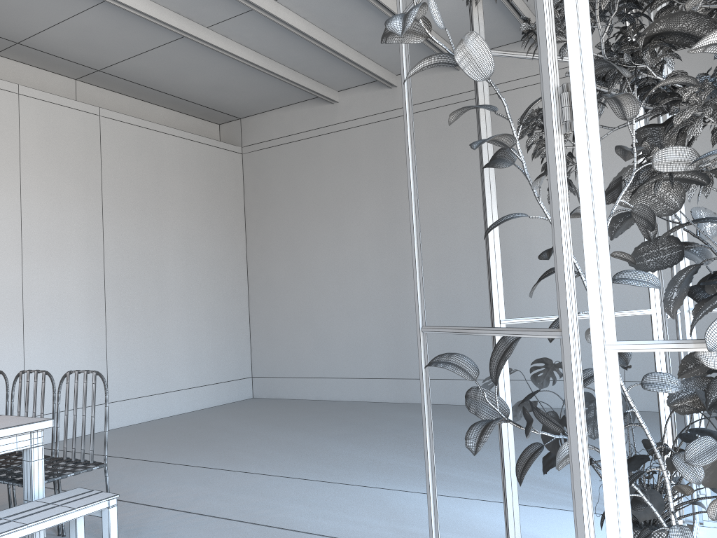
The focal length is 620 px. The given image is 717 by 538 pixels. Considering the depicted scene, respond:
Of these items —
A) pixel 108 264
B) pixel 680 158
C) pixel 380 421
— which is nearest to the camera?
pixel 680 158

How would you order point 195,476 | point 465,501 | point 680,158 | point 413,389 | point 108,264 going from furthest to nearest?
point 413,389, point 108,264, point 195,476, point 465,501, point 680,158

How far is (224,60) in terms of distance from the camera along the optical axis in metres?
7.49

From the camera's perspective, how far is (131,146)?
789cm

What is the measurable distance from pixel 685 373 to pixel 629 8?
143 cm

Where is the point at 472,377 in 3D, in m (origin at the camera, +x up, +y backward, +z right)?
(-0.31, -1.75, 0.32)

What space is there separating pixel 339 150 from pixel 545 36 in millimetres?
7440

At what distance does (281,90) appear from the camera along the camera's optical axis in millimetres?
8605

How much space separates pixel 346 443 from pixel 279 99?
5.25 meters

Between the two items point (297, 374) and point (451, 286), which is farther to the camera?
point (297, 374)

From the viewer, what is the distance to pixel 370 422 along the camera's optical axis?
6820 mm

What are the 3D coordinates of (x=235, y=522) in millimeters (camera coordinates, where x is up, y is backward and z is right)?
(-1534, -3752, -743)

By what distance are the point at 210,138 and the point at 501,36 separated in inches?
188

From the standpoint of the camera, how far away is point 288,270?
9.14m

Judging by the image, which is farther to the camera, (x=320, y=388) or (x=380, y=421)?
(x=320, y=388)

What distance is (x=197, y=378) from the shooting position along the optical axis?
851 cm

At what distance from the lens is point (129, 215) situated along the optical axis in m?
7.79

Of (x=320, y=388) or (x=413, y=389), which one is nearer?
(x=413, y=389)

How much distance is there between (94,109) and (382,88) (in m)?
3.65

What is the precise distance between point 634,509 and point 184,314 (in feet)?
24.1

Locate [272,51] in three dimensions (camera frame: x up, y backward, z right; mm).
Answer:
(2557, -7304, -1017)

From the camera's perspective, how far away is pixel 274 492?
434cm

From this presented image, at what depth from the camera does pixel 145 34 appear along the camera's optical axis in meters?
6.70
